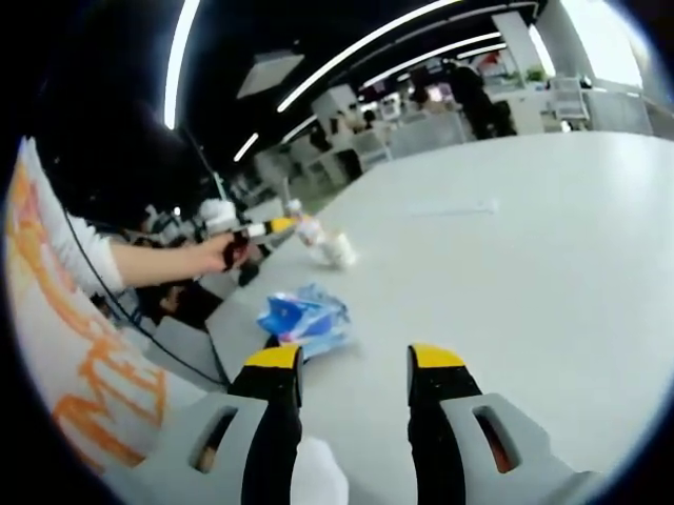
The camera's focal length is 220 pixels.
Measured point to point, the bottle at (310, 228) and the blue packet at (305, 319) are 25.1 cm apart.
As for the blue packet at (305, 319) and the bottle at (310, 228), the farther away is the bottle.
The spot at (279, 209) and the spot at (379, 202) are 168.9 cm apart.
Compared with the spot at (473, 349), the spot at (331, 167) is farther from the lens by 417.3 cm.
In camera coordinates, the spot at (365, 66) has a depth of 314.8 cm.
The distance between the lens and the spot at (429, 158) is 89.6 cm.
